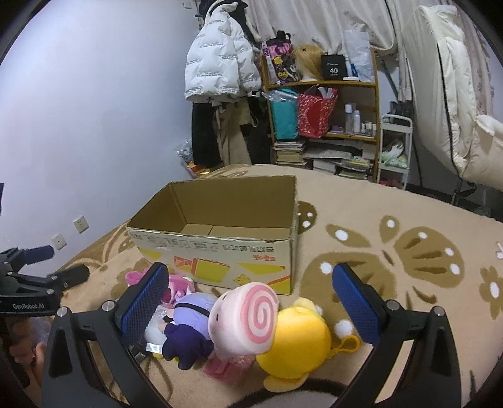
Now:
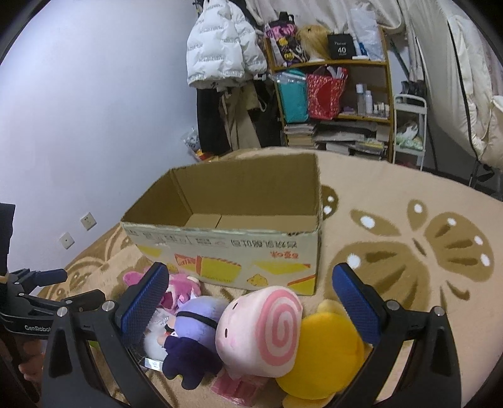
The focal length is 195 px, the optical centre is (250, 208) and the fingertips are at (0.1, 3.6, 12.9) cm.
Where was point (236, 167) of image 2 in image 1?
[228, 185]
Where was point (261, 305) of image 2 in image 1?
[245, 295]
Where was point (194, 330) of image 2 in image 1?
[190, 317]
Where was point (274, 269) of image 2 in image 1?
[256, 270]
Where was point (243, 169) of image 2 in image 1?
[233, 187]
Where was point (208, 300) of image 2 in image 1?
[202, 294]
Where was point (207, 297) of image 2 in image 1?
[200, 293]
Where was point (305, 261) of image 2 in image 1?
[281, 263]
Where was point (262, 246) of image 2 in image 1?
[246, 250]
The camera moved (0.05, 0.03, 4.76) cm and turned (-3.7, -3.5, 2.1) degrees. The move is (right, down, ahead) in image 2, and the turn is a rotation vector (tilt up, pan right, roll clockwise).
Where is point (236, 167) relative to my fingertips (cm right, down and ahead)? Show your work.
In image 1: (228, 185)
Lens distortion: small
Without the rotation = (228, 185) rotated by (3.7, 3.5, -2.1) degrees = (239, 173)
Parallax in y = 173 − 167 = 6 px, too small to triangulate
Estimated depth ≈ 28.2 cm
Right of the camera = (x − centre x) × depth / focal length = (236 − 250) × 28.2 / 195 = -2.0 cm
Down from the camera = (y − centre y) × depth / focal length = (167 − 208) × 28.2 / 195 = -5.9 cm
From the fingertips = (right, down, depth) − fingertips = (-2.0, -5.9, 28.2) − (0.1, 3.6, 12.9) = (-2.1, -9.5, 15.3) cm
Is that point where the fingertips would close? no
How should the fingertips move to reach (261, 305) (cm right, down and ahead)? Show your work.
In image 1: (245, 295)
Lens distortion: small
Without the rotation = (245, 295) rotated by (3.7, 3.5, -2.1) degrees = (260, 280)
Parallax in y = 280 − 305 = -25 px
Pixels from centre = 280 − 208 = 72 px
Depth = (focal length × move down − pixels from centre × move ahead) / parallax = (195 × 0.03 − 72 × 4.76) / (-25) = (5.85 − 342.72) / (-25) = -336.87 / (-25) = 13.5 cm
Right of the camera ≈ 0.8 cm
Down from the camera ≈ 7.4 cm
From the fingertips = (right, down, depth) − fingertips = (0.8, 7.4, 13.5) − (0.1, 3.6, 12.9) = (0.7, 3.8, 0.6) cm
Is that point where the fingertips would close? no
